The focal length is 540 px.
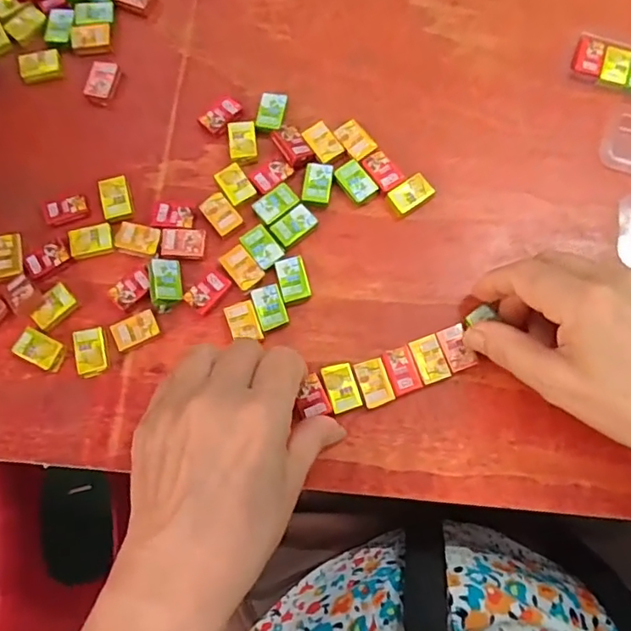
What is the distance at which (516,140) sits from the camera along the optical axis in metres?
0.344

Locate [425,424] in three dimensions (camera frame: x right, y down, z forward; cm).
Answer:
(6.2, 6.2, 30.7)

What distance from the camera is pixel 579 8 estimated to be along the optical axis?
1.193ft

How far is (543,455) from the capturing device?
301 millimetres

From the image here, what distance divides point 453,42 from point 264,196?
0.168 meters

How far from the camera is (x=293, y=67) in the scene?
35.8 cm

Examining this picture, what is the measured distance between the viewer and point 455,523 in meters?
0.388

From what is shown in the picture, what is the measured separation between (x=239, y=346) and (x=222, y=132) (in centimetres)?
15.1

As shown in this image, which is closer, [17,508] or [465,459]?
[465,459]

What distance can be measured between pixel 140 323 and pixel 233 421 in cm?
12.0

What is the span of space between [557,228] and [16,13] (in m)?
0.378

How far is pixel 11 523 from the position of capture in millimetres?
621

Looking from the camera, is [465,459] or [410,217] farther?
[410,217]

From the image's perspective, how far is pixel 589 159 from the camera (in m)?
0.336

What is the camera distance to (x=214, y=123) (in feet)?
1.121

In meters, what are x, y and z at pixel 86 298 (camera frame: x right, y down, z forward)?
(-0.137, -0.010, 0.325)

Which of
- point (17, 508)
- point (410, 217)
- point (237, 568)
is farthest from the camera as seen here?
point (17, 508)

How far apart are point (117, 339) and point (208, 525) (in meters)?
0.137

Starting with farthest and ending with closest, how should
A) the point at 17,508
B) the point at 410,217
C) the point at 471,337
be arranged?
the point at 17,508 → the point at 410,217 → the point at 471,337

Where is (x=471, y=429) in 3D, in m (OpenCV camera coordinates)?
(0.088, 0.064, 0.307)

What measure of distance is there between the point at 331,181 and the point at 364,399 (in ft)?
0.439

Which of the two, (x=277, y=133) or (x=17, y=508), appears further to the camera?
(x=17, y=508)

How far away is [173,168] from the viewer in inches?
13.59
